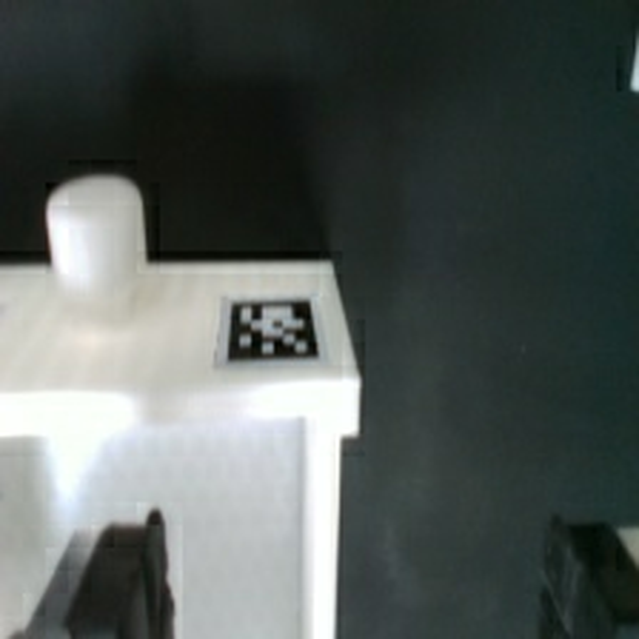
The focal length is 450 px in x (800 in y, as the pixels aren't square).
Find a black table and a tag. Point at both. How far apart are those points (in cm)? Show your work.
Black table: pixel (486, 286), depth ~ 14.1 cm
Tag: pixel (272, 332), depth ~ 10.5 cm
Gap across the image ~ 6.3 cm
Depth gap = 14.1 - 10.5 = 3.6 cm
Total distance = sqrt(gap across the image**2 + depth gap**2) = sqrt(6.3**2 + 3.6**2) = 7.3 cm
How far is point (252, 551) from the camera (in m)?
0.15
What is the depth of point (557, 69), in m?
0.13
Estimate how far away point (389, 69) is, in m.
0.12
